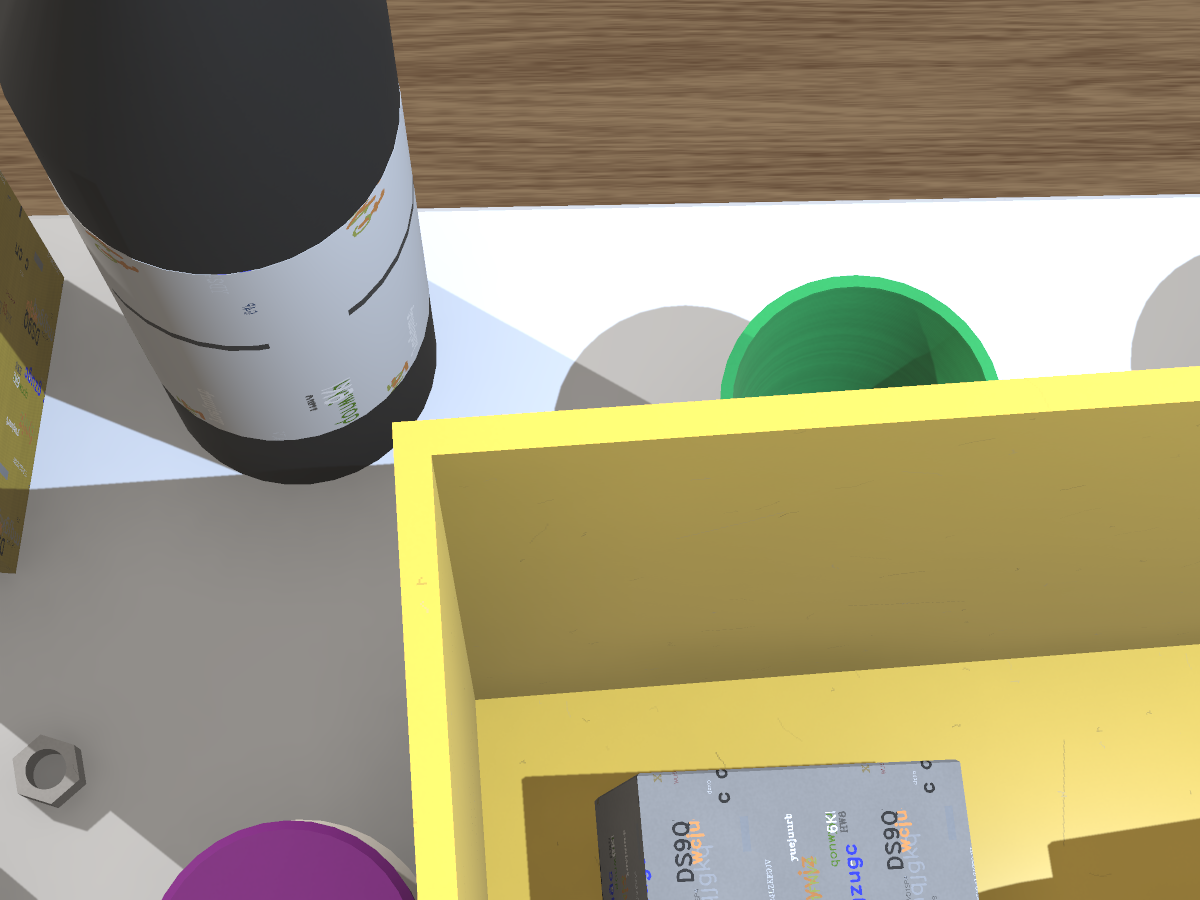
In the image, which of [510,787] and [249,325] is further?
[510,787]

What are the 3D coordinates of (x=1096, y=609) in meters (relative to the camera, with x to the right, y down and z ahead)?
(0.121, 0.039, 0.484)

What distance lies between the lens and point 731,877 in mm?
465

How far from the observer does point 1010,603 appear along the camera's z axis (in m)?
0.47

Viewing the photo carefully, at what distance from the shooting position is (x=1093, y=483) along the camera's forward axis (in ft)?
1.22

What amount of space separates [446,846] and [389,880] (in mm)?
93

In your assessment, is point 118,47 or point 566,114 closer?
point 118,47

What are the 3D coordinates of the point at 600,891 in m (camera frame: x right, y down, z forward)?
(0.000, 0.115, 0.515)

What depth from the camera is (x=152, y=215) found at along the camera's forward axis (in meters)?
0.38

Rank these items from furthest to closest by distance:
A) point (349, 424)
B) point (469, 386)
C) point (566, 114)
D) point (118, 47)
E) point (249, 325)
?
point (566, 114) > point (469, 386) > point (349, 424) > point (249, 325) > point (118, 47)

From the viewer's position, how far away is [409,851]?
52.0 centimetres

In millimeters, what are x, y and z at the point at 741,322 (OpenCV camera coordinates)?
(40, -36, 567)

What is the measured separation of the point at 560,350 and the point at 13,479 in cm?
15.3

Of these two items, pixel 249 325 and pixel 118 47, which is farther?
pixel 249 325

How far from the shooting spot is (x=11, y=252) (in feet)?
1.68

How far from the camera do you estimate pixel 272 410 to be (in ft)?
1.60

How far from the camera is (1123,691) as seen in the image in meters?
0.54

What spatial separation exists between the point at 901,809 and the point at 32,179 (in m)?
1.23

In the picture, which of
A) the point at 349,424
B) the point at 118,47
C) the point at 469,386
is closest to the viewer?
the point at 118,47

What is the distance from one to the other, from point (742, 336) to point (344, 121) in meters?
0.13

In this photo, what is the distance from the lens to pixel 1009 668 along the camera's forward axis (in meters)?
0.54

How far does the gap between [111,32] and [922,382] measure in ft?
0.79

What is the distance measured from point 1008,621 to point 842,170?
1.13 m
